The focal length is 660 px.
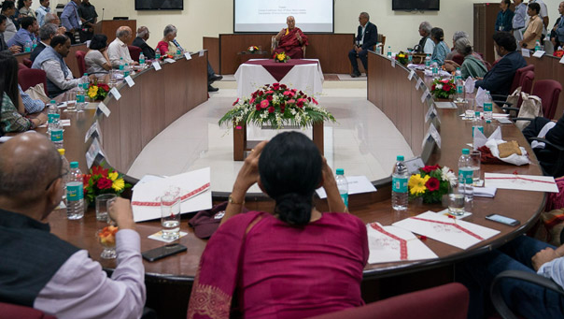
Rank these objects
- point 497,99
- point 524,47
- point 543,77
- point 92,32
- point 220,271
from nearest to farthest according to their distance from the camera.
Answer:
1. point 220,271
2. point 497,99
3. point 543,77
4. point 524,47
5. point 92,32

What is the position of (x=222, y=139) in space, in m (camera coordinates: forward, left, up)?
(7.48, 0.68, 0.22)

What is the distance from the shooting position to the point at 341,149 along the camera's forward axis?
6959 millimetres

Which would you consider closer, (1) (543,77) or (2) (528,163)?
(2) (528,163)

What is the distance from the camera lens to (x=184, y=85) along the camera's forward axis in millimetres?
9390

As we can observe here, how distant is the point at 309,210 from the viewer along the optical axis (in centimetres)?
170

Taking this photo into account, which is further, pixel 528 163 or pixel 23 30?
pixel 23 30

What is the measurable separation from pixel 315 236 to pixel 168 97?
22.6 ft

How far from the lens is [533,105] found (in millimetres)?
5189

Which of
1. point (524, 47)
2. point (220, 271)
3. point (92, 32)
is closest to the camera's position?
point (220, 271)

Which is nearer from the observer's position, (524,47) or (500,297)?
(500,297)

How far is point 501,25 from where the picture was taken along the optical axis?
44.0ft

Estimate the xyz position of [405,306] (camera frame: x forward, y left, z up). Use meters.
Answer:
(1.46, -0.27, -0.33)

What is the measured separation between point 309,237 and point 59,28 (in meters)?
10.2

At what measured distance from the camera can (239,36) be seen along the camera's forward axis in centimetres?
1338

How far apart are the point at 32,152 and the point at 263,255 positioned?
0.70 m

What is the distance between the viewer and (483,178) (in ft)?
10.6

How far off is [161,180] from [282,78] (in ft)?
22.9

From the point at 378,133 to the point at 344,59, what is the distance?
19.6ft

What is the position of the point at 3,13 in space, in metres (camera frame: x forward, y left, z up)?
(9.43, 4.04, 2.11)

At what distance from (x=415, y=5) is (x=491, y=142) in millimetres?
12204

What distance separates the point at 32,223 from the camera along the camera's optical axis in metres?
1.73

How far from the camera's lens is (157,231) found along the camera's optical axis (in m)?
2.48
